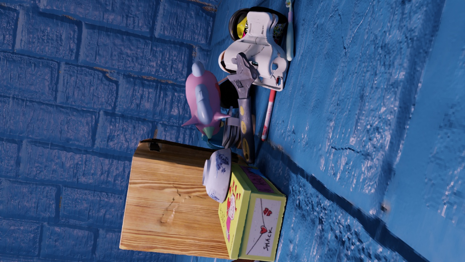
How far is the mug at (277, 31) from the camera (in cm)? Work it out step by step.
Opposite edges: (229, 21), (286, 28)
True size ≈ 12.7 cm
Size in the image = √((286 − 229)² + (28 − 21)²) = 57 px
Focal length ≈ 330 px
Depth = focal length × true size ÷ size in the image = 330 × 12.7 ÷ 57 = 73.5 cm
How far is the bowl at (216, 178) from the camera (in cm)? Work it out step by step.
Opposite edges: (224, 148), (219, 203)
True size ≈ 11.2 cm
Size in the image = √((224 − 219)² + (203 − 148)²) = 55 px
Depth = focal length × true size ÷ size in the image = 330 × 11.2 ÷ 55 = 67.2 cm
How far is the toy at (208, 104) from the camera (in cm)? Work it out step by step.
Opposite edges: (197, 61), (209, 138)
True size ≈ 20.3 cm
Size in the image = √((209 − 197)² + (138 − 61)²) = 78 px
Depth = focal length × true size ÷ size in the image = 330 × 20.3 ÷ 78 = 85.9 cm
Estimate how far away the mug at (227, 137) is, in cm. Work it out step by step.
Opposite edges: (237, 118), (209, 146)
True size ≈ 12.3 cm
Size in the image = √((237 − 209)² + (146 − 118)²) = 40 px
Depth = focal length × true size ÷ size in the image = 330 × 12.3 ÷ 40 = 101.5 cm
